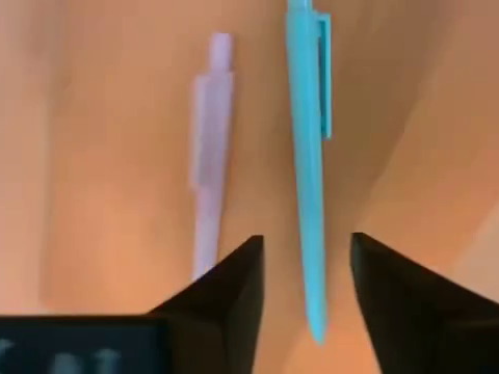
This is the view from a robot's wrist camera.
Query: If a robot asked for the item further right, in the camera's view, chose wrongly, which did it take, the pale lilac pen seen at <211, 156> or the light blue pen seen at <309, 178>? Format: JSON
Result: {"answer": "the pale lilac pen"}
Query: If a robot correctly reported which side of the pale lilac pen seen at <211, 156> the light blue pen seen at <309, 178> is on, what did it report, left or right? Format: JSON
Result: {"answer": "right"}
